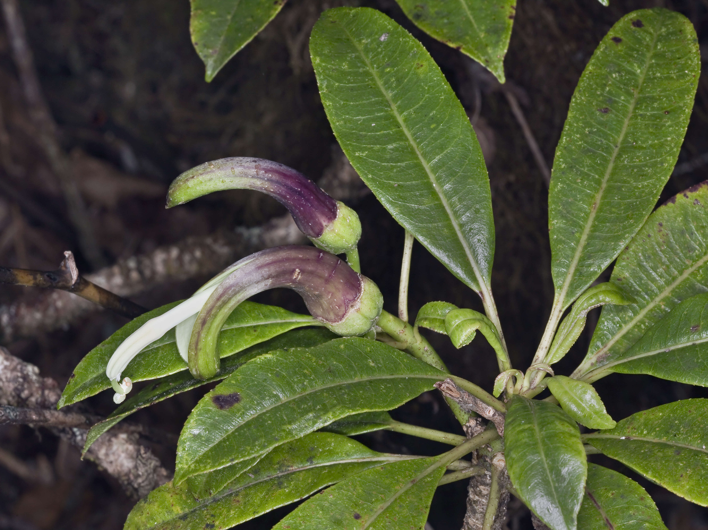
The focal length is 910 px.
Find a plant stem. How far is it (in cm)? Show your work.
Position in the image: (405, 276)
Opposite edges: (401, 319), (408, 231)
Apparent size = √((408 − 401)² + (319 − 231)²) = 88 px
Physical size ≈ 2.2 cm
Depth = focal length × physical size ÷ apparent size = 910 × 2.2 ÷ 88 = 22.8 cm
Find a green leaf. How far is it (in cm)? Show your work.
Position in the image: (619, 142)
Opposite edges: (559, 306), (668, 10)
Apparent size = √((668 − 559)² + (306 − 10)²) = 315 px
Physical size ≈ 7.8 cm
Depth = focal length × physical size ÷ apparent size = 910 × 7.8 ÷ 315 = 22.5 cm
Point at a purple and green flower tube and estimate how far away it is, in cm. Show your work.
Position in the image: (296, 275)
Opposite edges: (196, 319), (369, 279)
Apparent size = √((369 − 196)² + (319 − 279)²) = 178 px
Physical size ≈ 3.9 cm
Depth = focal length × physical size ÷ apparent size = 910 × 3.9 ÷ 178 = 19.9 cm
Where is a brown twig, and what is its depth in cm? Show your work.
Position in the image: (471, 403)
Opposite edges: (437, 382), (503, 425)
Apparent size = √((503 − 437)² + (425 − 382)²) = 79 px
Physical size ≈ 1.8 cm
Depth = focal length × physical size ÷ apparent size = 910 × 1.8 ÷ 79 = 20.7 cm
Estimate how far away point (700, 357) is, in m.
0.206
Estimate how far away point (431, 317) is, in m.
0.216
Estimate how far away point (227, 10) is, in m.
0.234
